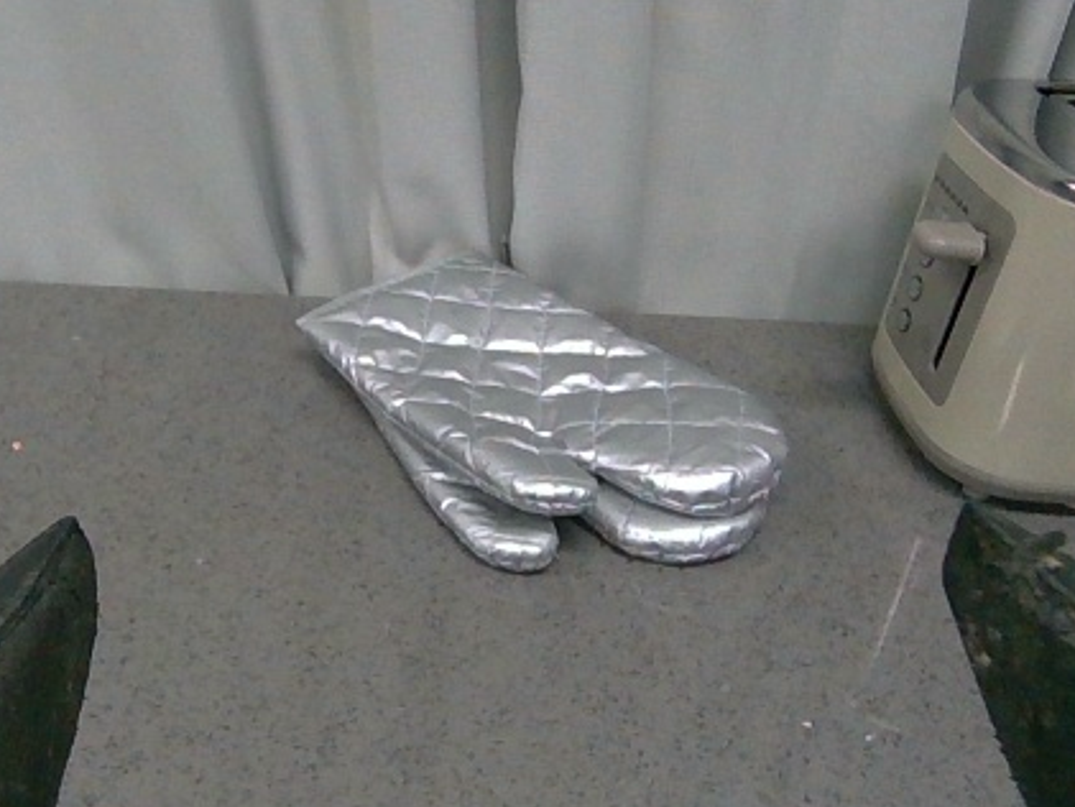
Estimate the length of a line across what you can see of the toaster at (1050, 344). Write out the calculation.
Actual size ≈ 21.8 cm
Endpoints: (1050, 85), (1050, 501)
Apparent size = 501 - 85 = 416 px
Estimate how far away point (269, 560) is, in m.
0.491
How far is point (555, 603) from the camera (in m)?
0.473
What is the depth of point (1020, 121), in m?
0.499
